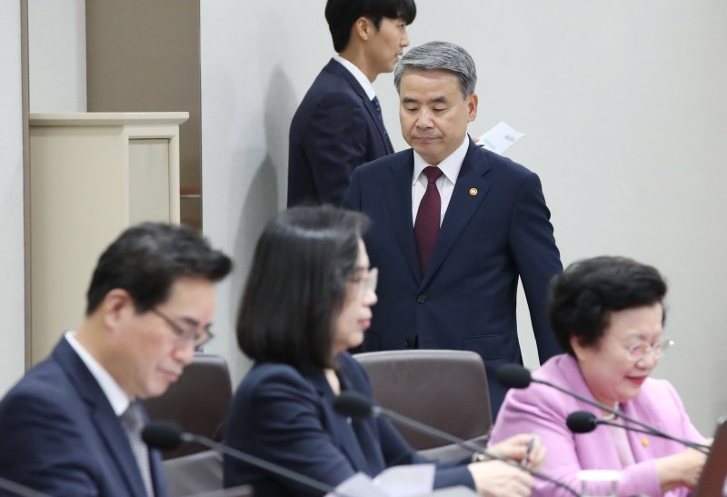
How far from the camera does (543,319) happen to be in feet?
22.5

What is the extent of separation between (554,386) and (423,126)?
2379 millimetres

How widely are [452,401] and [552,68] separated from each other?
20.8ft

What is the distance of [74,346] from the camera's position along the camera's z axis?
393 cm

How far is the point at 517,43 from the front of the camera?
1197 centimetres

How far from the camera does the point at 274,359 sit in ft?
14.9

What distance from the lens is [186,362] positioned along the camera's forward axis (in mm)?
4055

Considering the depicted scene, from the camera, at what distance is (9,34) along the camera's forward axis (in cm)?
701

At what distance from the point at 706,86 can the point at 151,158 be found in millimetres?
6224

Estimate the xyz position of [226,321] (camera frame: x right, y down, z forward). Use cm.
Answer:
(-48, 25, 899)

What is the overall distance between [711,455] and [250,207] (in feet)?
16.6

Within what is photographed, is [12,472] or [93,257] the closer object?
[12,472]

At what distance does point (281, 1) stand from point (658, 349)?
4.88 metres

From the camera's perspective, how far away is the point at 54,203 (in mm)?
7477

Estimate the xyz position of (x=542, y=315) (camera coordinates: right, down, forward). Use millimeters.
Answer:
(479, 179, 6859)

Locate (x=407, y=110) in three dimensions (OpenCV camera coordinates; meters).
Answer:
(0.12, -0.39, 7.19)

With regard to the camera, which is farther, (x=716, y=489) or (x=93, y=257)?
(x=93, y=257)

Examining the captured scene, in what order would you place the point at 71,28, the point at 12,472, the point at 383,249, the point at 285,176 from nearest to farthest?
the point at 12,472
the point at 383,249
the point at 71,28
the point at 285,176

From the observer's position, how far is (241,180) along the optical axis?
922 centimetres

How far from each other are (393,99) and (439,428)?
17.2ft

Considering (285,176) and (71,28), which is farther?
(285,176)

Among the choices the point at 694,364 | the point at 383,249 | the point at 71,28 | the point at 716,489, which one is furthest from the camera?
the point at 694,364

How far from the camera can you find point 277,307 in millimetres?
4457
